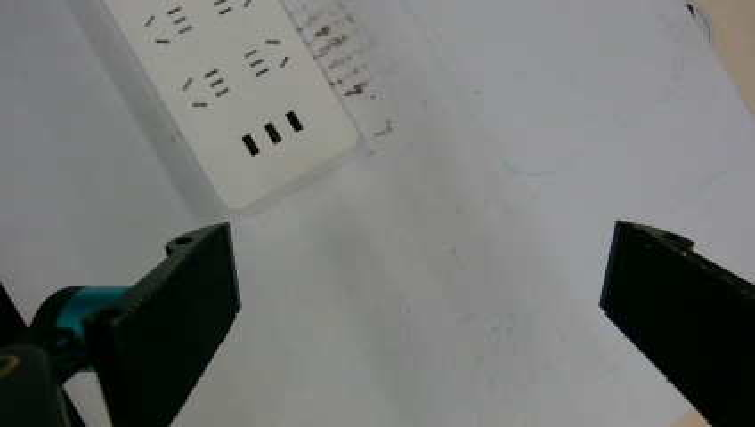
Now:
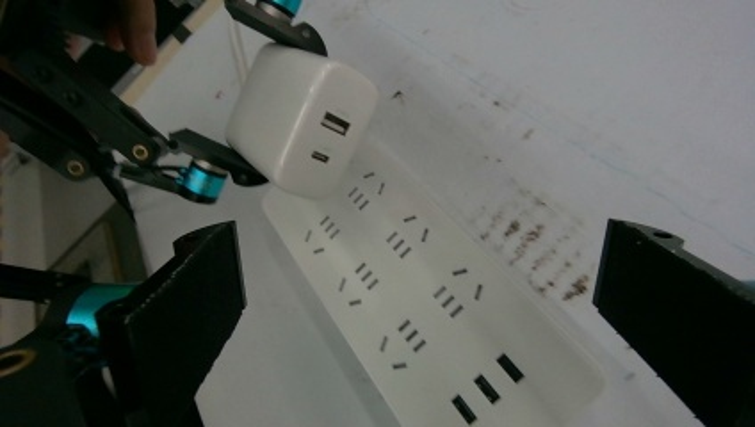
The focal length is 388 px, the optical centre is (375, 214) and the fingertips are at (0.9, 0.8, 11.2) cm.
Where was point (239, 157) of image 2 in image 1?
out of view
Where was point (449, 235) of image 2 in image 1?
[271, 7]
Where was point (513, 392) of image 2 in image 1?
[292, 138]
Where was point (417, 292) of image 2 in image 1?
[230, 48]
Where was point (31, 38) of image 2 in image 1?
out of view
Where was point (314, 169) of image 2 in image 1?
out of view
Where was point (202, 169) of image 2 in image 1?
out of view
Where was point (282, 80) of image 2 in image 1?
out of view
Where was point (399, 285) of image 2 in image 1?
[213, 37]
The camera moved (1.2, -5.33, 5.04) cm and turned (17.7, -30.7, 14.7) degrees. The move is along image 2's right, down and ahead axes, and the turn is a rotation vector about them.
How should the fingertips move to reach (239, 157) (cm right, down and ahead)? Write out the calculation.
In image 1: out of view, so can't triangulate
Estimated depth ≈ 15.6 cm
Right of the camera = (x − centre x) × depth ÷ focal length = (239 − 375) × 15.6 ÷ 388 = -5.5 cm
Down from the camera = (y − centre y) × depth ÷ focal length = (157 − 214) × 15.6 ÷ 388 = -2.3 cm
From the fingertips = (right, down, depth) − fingertips = (-5.5, -2.3, 15.6) − (0.9, 0.8, 11.2) = (-6.4, -3.1, 4.4) cm
If I closed now, would that point be between the fingertips? no
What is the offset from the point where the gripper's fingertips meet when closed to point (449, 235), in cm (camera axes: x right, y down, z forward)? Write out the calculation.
In image 1: (271, 7)
Lens distortion: small
With the camera's turn undone = (271, 7) rotated by (-17.7, 30.7, -14.7) degrees = (454, 150)
Shift in y = 150 − 235 = -85 px
Pixels from centre = 150 − 214 = -64 px
Depth = (focal length × move down − pixels from centre × move ahead) ÷ shift = (388 × (-5.33) − (-64) × 5.04) ÷ (-85) = (-2068.04 − (-322.56)) ÷ (-85) = -1745.48 ÷ (-85) = 20.5 cm
Right of the camera = (x − centre x) × depth ÷ focal length = (449 − 375) × 20.5 ÷ 388 = 3.9 cm
Down from the camera = (y − centre y) × depth ÷ focal length = (235 − 214) × 20.5 ÷ 388 = 1.1 cm
From the fingertips = (right, down, depth) − fingertips = (3.9, 1.1, 20.5) − (0.9, 0.8, 11.2) = (3.0, 0.3, 9.3) cm
If I closed now, would that point be between the fingertips? no
